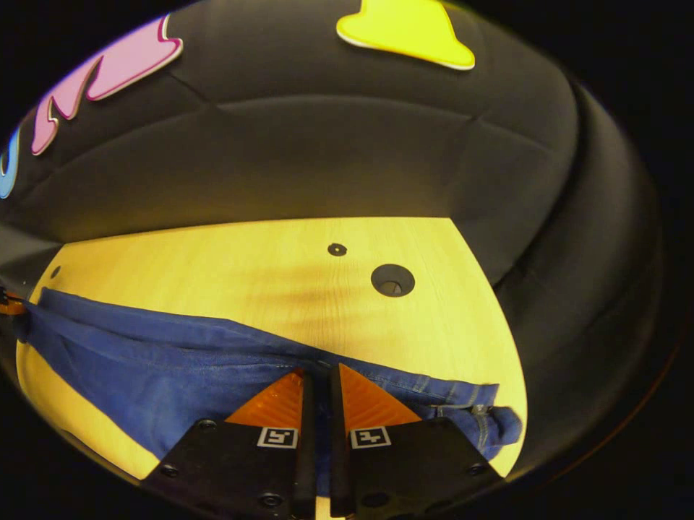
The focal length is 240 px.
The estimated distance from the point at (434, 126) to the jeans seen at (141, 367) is 43.2 cm.
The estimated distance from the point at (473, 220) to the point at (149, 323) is 51.4 cm.
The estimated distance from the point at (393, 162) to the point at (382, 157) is 1.8 cm.
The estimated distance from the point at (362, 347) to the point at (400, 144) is 26.7 cm.
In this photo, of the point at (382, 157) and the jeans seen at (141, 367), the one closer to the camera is the jeans seen at (141, 367).
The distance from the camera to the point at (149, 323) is 16.7 cm.
